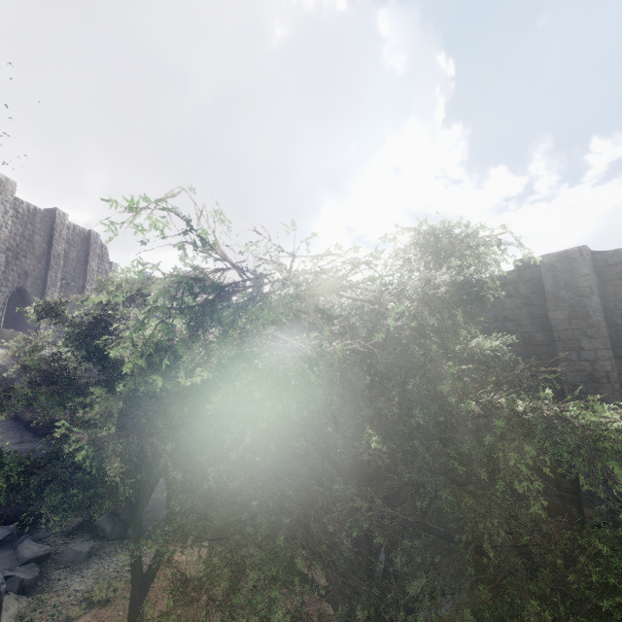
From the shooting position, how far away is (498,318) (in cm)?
1221

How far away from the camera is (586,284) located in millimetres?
9844

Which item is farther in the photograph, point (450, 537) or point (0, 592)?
point (450, 537)

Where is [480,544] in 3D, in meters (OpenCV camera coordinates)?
(2.66, 3.67, 4.89)

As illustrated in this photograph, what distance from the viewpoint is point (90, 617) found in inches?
413

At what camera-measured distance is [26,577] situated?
37.9ft

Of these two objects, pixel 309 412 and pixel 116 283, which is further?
pixel 116 283

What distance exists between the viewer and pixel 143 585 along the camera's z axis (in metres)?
10.3

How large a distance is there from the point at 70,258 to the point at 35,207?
516 cm

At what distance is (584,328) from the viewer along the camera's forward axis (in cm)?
980

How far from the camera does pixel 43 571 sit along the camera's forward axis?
12.5 m

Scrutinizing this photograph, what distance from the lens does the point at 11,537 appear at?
45.5 feet

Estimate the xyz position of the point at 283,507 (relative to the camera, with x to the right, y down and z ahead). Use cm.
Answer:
(-48, 340, 538)

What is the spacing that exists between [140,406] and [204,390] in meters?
1.09

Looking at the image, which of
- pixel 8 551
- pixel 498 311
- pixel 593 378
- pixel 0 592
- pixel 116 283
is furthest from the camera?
pixel 8 551

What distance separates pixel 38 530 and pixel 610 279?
26.3 meters

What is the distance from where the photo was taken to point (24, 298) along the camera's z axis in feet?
84.7

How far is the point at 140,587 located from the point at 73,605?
3.06m

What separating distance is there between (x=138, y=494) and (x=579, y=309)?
15.9 metres

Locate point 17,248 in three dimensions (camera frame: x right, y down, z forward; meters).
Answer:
(-23.72, -5.06, 25.09)

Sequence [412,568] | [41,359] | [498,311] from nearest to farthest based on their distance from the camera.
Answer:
[412,568], [41,359], [498,311]

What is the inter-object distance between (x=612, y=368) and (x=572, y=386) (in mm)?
1138

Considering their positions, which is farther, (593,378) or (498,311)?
(498,311)
